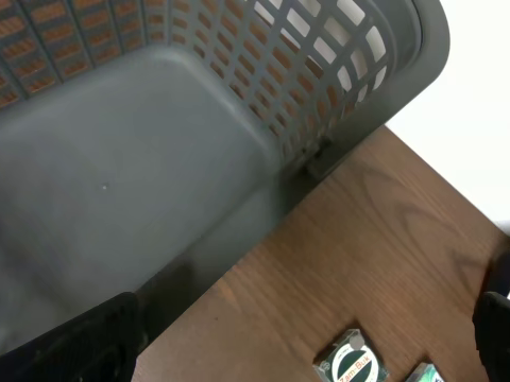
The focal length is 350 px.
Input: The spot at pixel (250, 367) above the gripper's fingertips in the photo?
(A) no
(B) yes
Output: A
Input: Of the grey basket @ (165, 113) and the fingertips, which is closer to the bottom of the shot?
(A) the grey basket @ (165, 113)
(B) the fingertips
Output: B
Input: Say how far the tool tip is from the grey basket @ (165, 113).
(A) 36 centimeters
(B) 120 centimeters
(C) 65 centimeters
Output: A
